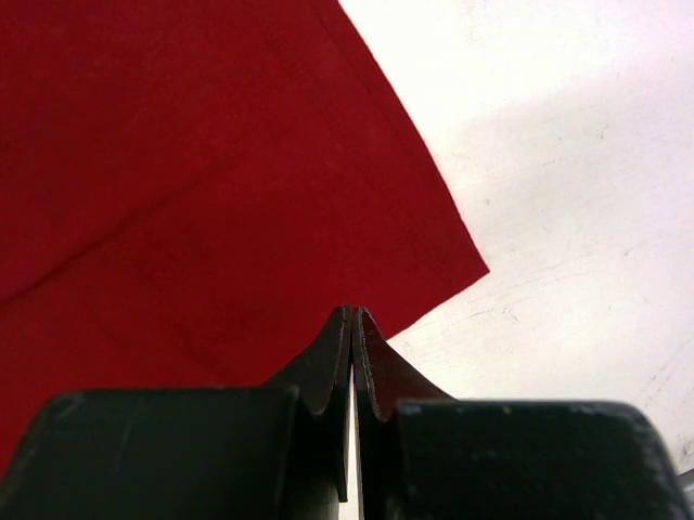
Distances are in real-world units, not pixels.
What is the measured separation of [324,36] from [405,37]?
3.8 centimetres

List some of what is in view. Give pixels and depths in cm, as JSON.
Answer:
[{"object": "cloth", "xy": [196, 163], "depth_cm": 19.6}]

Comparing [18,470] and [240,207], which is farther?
[240,207]

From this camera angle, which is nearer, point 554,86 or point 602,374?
point 554,86

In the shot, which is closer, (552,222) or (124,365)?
(124,365)

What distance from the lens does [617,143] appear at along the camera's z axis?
23.3 cm

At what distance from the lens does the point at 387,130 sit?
0.21 meters

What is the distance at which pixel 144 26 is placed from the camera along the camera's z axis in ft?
0.59

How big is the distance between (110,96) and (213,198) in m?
0.06

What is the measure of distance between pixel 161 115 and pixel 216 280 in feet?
0.26

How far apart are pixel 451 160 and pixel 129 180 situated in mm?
155

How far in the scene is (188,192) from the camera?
0.20 meters

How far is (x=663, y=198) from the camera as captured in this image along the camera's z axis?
0.25 m

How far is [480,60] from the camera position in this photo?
0.21 m

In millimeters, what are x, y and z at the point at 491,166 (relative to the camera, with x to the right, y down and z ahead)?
(71, -53, 223)

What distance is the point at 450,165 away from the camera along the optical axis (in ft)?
0.72

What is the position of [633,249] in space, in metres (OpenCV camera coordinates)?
(0.164, -0.010, 0.250)

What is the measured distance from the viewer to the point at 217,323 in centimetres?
21.4
